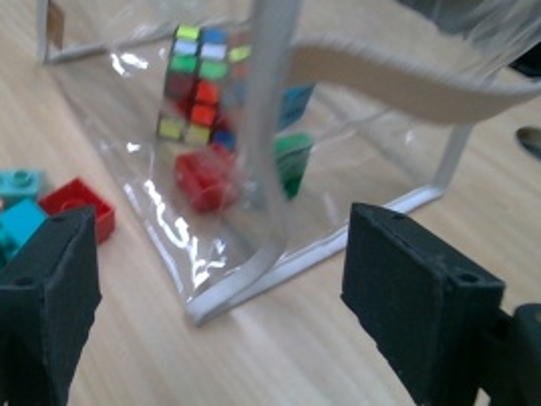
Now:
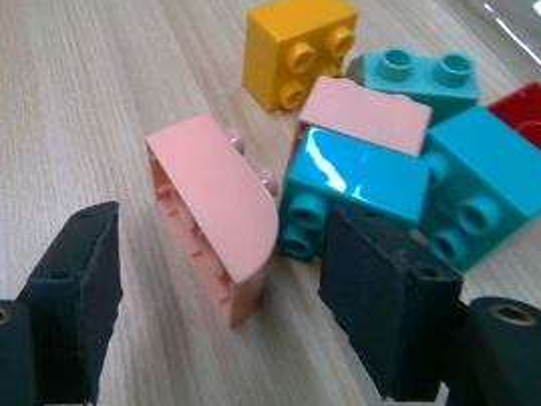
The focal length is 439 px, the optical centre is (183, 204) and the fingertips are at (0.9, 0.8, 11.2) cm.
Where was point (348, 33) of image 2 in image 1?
out of view
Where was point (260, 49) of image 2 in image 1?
out of view
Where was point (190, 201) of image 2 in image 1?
out of view
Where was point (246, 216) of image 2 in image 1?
out of view
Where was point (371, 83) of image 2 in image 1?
out of view
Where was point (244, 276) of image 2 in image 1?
out of view
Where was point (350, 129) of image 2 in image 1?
out of view
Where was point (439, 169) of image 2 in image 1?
[1, 237]
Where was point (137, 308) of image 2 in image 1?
out of view
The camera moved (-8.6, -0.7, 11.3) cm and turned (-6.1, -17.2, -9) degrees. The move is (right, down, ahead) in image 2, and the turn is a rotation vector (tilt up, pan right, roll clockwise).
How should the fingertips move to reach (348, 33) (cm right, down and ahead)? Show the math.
Same point in image 1: out of view, so can't triangulate
Depth ≈ 14.1 cm
Right of the camera = (x − centre x) × depth ÷ focal length = (348 − 183) × 14.1 ÷ 439 = 5.3 cm
Down from the camera = (y − centre y) × depth ÷ focal length = (33 − 204) × 14.1 ÷ 439 = -5.5 cm
Offset = (right, down, depth) − fingertips = (5.3, -5.5, 14.1) − (0.9, 0.8, 11.2) = (4.4, -6.3, 2.9) cm
Between the fingers? no
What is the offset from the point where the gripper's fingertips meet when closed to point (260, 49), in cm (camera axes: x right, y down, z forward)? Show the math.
Same point in image 1: out of view, so can't triangulate
Depth ≈ 14.6 cm
Right of the camera = (x − centre x) × depth ÷ focal length = (260 − 183) × 14.6 ÷ 439 = 2.6 cm
Down from the camera = (y − centre y) × depth ÷ focal length = (49 − 204) × 14.6 ÷ 439 = -5.2 cm
Offset = (right, down, depth) − fingertips = (2.6, -5.2, 14.6) − (0.9, 0.8, 11.2) = (1.7, -6.0, 3.4) cm
Between the fingers? no
